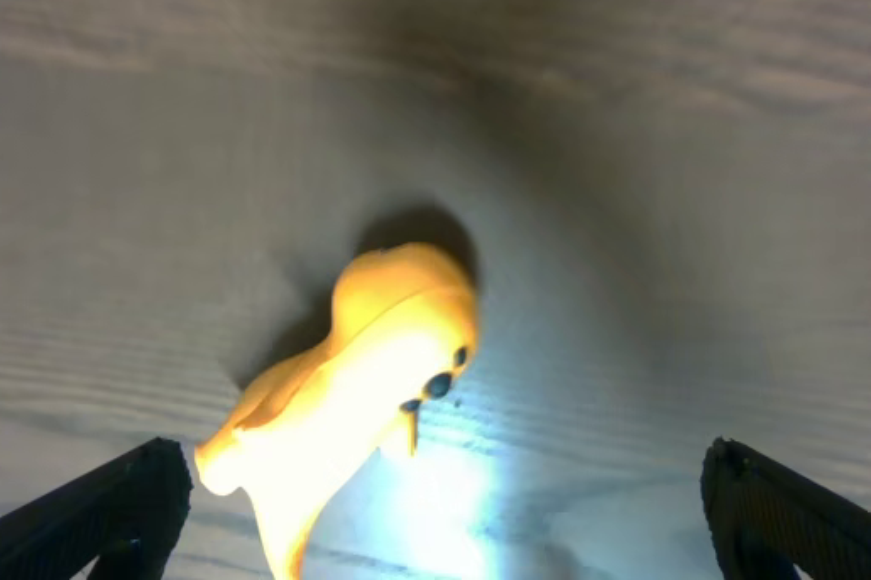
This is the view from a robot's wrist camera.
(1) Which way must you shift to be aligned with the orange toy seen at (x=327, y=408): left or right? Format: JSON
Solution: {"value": "left"}
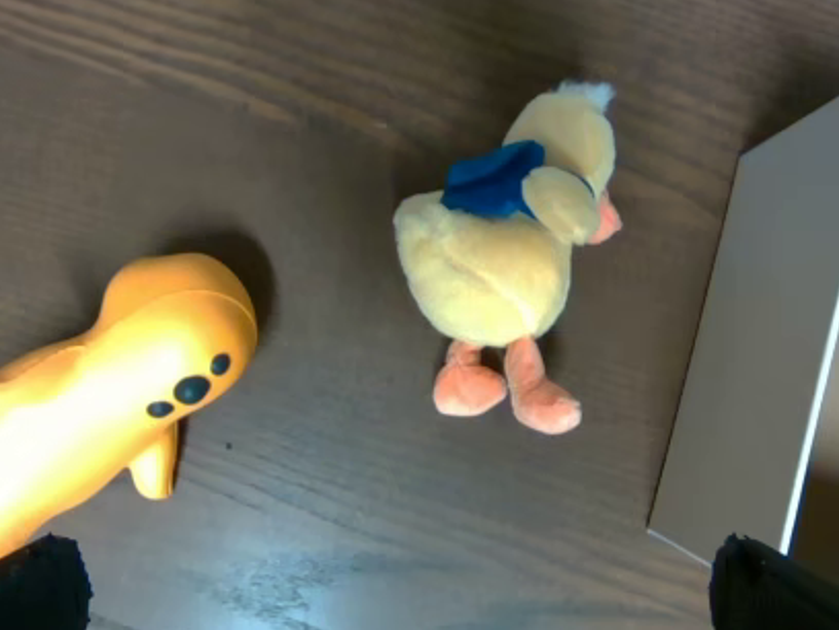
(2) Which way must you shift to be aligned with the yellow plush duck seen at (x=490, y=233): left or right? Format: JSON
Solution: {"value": "right"}
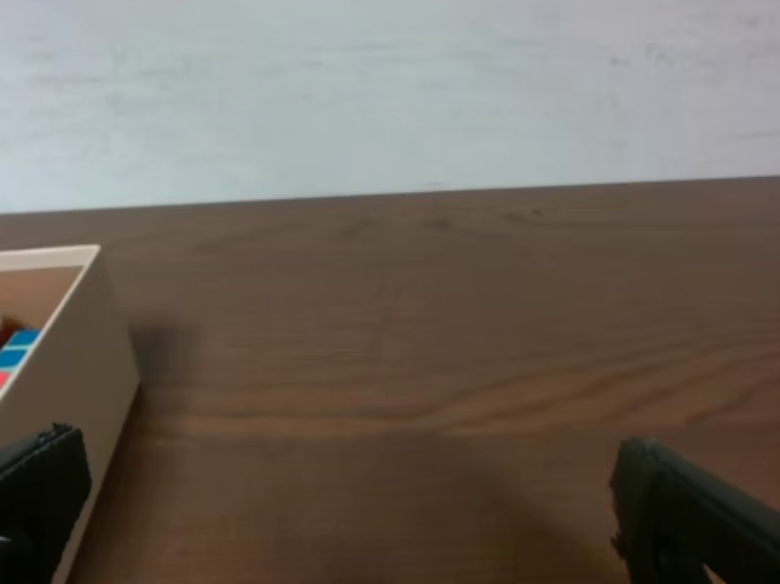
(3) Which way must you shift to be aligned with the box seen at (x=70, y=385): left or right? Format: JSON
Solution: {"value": "left"}
